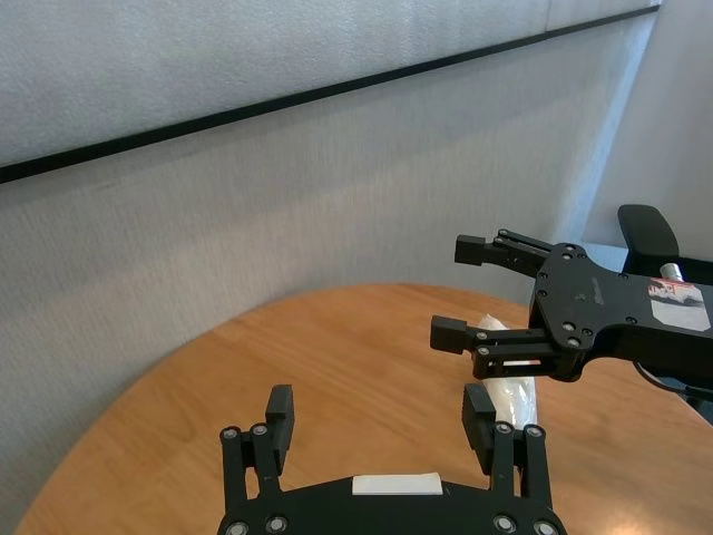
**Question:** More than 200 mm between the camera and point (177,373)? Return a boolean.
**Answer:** True

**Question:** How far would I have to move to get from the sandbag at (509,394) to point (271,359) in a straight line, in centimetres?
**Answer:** It's about 25.1 cm.

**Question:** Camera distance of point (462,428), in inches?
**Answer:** Looks like 15.7 in.

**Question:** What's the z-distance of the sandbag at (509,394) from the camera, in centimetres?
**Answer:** Its depth is about 37.8 cm.

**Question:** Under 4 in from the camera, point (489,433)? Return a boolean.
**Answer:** False

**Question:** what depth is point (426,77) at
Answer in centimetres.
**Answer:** Depth: 59.3 cm.

